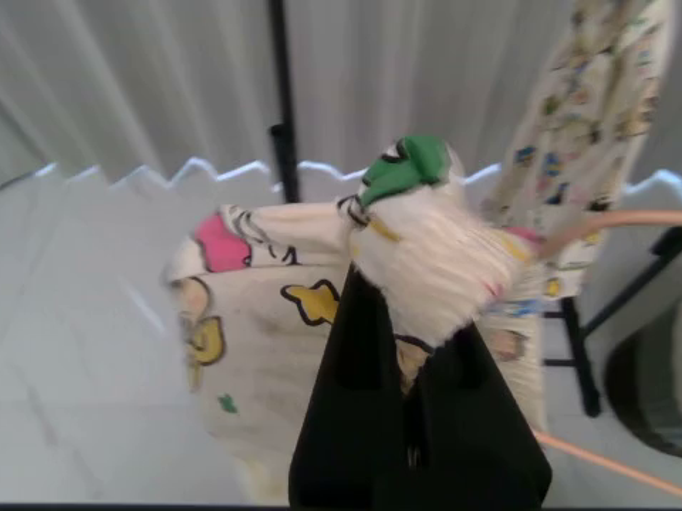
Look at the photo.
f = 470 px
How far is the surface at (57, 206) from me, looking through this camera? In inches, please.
57 in
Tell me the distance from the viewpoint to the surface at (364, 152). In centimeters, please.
148 cm
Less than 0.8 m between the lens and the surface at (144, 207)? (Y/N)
N
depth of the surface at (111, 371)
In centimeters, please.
119 cm
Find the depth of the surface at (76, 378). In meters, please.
1.18 m
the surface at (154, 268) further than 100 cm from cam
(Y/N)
Y
